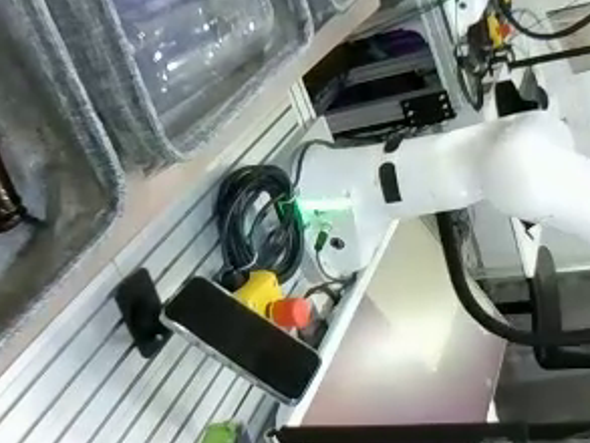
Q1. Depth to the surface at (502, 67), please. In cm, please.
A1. Around 231.0 cm

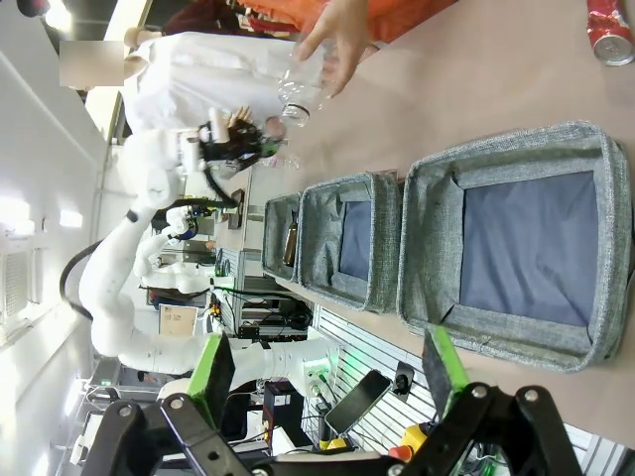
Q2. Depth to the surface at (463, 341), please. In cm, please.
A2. Around 36.5 cm

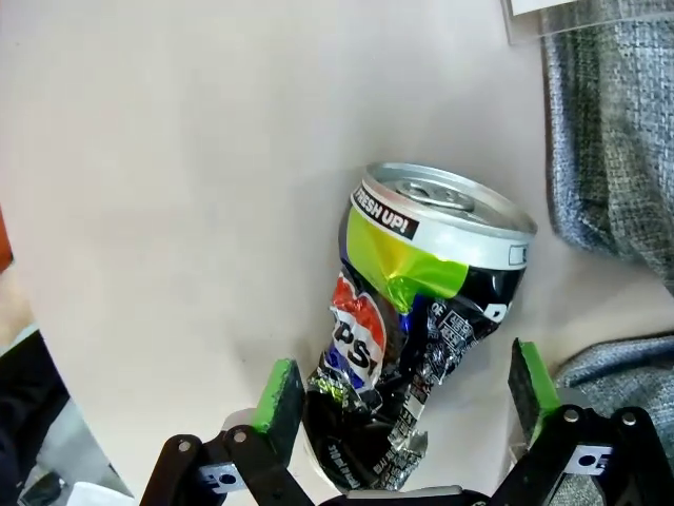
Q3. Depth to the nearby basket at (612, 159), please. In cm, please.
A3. Around 9.2 cm

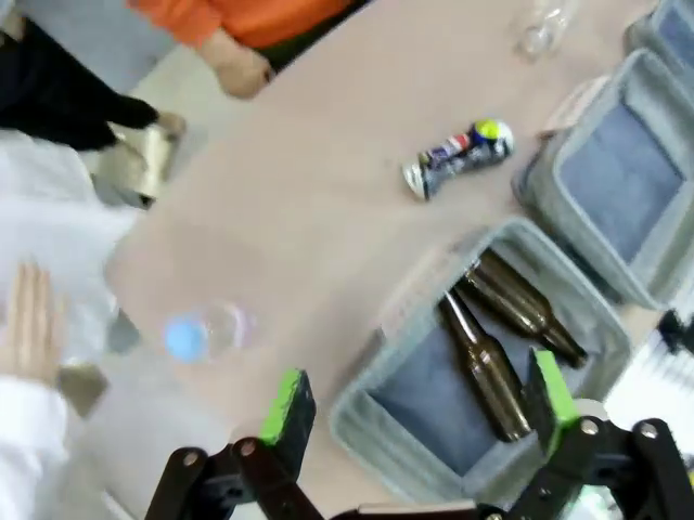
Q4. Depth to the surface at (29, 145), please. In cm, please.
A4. Around 44.5 cm

